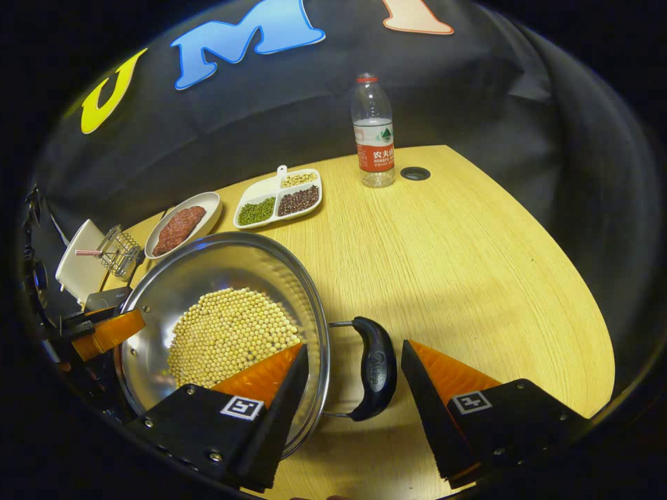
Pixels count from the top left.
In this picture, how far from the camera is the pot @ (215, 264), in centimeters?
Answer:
roughly 23.7 centimeters
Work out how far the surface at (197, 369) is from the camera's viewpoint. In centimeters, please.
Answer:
roughly 17.9 centimeters
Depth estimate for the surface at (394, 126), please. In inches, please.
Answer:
roughly 16.1 inches
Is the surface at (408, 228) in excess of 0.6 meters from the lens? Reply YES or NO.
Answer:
NO
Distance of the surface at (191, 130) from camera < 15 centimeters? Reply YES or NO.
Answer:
NO
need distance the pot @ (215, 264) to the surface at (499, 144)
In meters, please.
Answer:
roughly 0.666 meters
